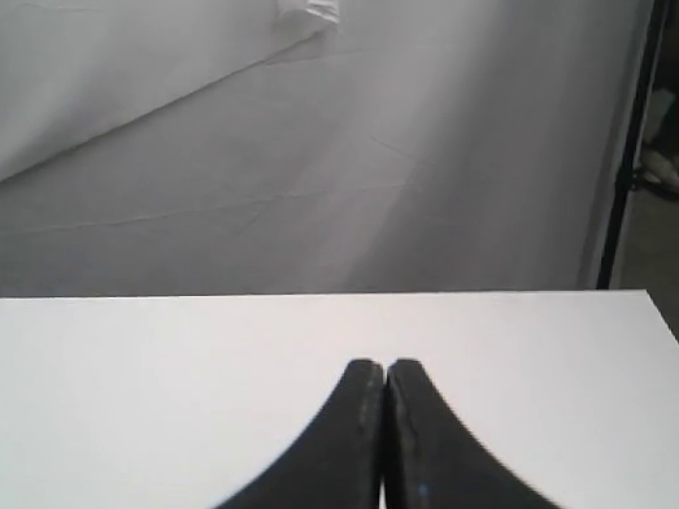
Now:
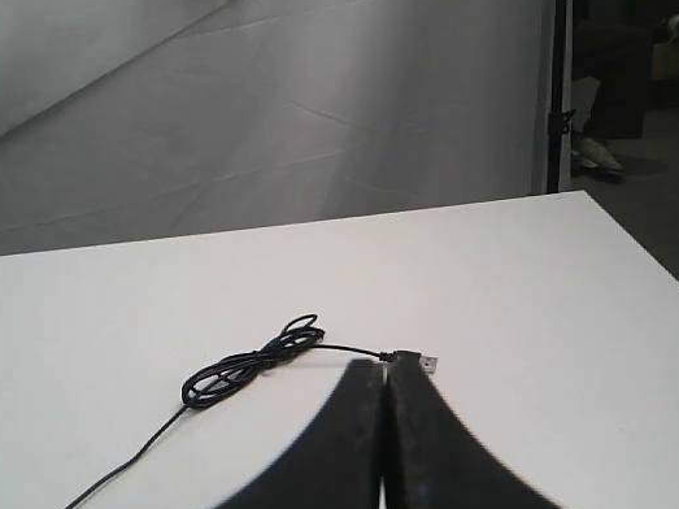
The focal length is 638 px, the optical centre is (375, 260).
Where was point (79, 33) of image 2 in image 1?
[167, 54]
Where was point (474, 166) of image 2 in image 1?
[535, 207]
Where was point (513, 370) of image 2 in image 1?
out of view
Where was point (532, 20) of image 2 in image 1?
[615, 71]
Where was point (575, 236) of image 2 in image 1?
[632, 358]
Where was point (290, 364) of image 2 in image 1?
hidden
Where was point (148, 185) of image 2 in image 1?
[217, 196]
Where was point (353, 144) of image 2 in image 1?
[418, 177]
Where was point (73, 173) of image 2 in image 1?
[148, 180]
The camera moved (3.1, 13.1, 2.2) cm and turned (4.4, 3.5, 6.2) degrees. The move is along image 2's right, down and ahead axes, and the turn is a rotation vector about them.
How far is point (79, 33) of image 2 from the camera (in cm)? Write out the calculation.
Same point in image 1: (167, 54)
Lens distortion: small
Corrected for the turn = (167, 54) rotated by (-4.4, -3.5, -6.2) degrees = (109, 128)
Parallax in y = 128 - 33 = 95 px
Pixels from centre = 128 - 260 = -132 px
Depth = (focal length · move down - pixels from centre · move ahead) / parallax = (638 · 13.1 - (-132) · 2.2) / 95 = (8357.8 - (-290.4)) / 95 = 8648.2 / 95 = 91.0 cm
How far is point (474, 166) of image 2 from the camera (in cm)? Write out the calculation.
Same point in image 1: (535, 207)
Lens distortion: small
Corrected for the turn = (535, 207) rotated by (-4.4, -3.5, -6.2) degrees = (490, 242)
Parallax in y = 242 - 166 = 76 px
Pixels from centre = 242 - 260 = -18 px
Depth = (focal length · move down - pixels from centre · move ahead) / parallax = (638 · 13.1 - (-18) · 2.2) / 76 = (8357.8 - (-39.6)) / 76 = 8397.4 / 76 = 110.5 cm
